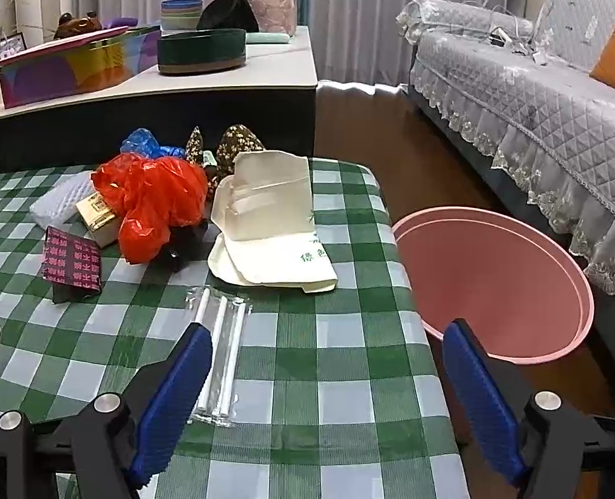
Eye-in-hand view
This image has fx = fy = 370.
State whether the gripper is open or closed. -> Open
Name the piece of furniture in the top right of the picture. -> A sofa with a quilted cover
Give me the depth of the pink bin at [492, 285]. Give it in cm. Round it. Number only. -> 48
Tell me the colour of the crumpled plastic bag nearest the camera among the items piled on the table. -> The crumpled plastic bag is red.
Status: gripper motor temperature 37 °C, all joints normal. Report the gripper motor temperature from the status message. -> The gripper motor temperature is 37 °C.
How far are pixel [195, 160] and the pink bin at [492, 285] from each other (cm)? Round it. Number only. -> 41
